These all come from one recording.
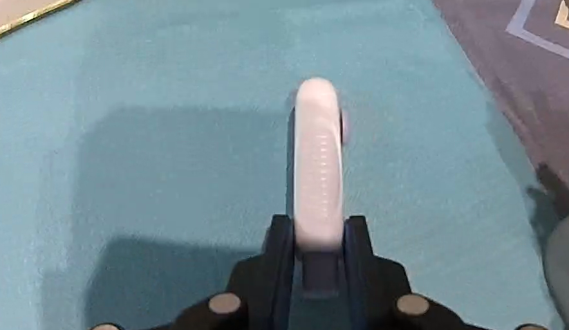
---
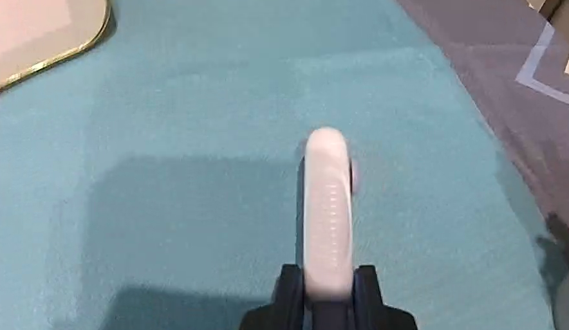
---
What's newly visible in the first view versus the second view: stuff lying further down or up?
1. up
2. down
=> 2. down
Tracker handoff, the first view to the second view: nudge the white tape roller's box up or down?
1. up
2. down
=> 2. down
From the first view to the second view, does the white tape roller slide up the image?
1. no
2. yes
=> 1. no
